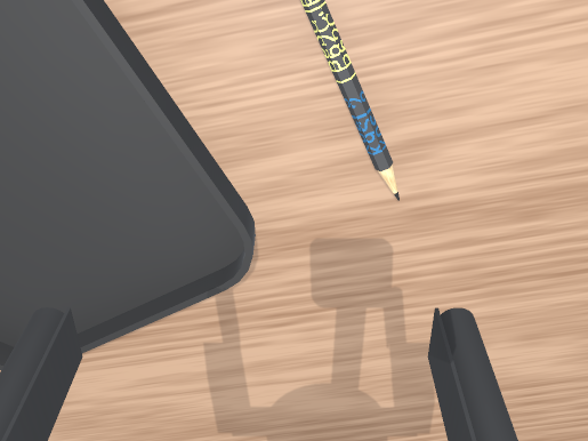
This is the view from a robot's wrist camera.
Operator: So how far away from us is the pencil at (340, 64) in this picture?
Robot: Along the camera's viewing axis, the pencil at (340, 64) is 27.3 cm out.
Operator: Identify whichever of the spot at pixel (580, 158) and the spot at pixel (389, 290) lies farther from the camera.
Robot: Between the spot at pixel (389, 290) and the spot at pixel (580, 158), the one that lies farther from the camera is the spot at pixel (389, 290).
Operator: Is the spot at pixel (211, 373) or the spot at pixel (461, 218) the nearer one?
Robot: Of the spot at pixel (211, 373) and the spot at pixel (461, 218), the shallower in depth is the spot at pixel (461, 218).
Operator: Estimate the camera's range to the tray at (66, 166).
Robot: The tray at (66, 166) lies at roughly 30.9 cm from the camera.
Operator: Tell me how far into the scene the spot at pixel (501, 218) sits, measured from the camera.
Robot: The spot at pixel (501, 218) lies at roughly 32.3 cm from the camera.
Operator: Which object lies further away from the lens, the spot at pixel (122, 431) or the spot at pixel (408, 136)?
Robot: Depth comparison of the spot at pixel (122, 431) and the spot at pixel (408, 136): the farther is the spot at pixel (122, 431).
